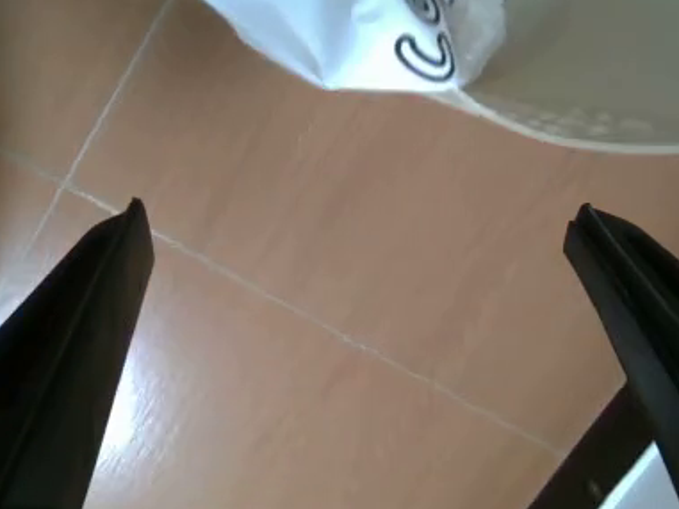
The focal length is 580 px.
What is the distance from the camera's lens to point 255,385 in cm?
75.2

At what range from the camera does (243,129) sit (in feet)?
2.145

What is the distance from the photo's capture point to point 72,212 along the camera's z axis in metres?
0.636

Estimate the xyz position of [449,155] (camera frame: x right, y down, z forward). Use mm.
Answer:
(135, -122, 720)

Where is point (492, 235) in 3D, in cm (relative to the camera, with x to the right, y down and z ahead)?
(20.0, -2.5, 77.0)

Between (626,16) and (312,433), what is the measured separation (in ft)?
2.006

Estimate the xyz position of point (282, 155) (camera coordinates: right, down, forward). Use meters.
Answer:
(-0.067, -0.115, 0.673)

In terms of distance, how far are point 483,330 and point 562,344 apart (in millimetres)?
131

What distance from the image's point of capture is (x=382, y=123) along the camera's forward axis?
0.689 meters

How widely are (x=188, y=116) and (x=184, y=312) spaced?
9.15 inches

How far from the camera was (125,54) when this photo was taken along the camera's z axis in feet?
1.974

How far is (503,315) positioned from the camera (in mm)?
813

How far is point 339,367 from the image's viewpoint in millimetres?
775

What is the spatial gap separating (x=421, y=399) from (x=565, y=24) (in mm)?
507

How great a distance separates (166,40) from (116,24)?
51mm

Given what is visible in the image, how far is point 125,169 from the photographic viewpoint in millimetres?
636

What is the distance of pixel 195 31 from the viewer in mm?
611

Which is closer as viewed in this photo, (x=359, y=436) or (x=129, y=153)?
(x=129, y=153)

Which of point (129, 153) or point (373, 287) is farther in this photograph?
point (373, 287)

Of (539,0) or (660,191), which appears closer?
(539,0)

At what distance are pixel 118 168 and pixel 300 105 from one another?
0.214 metres
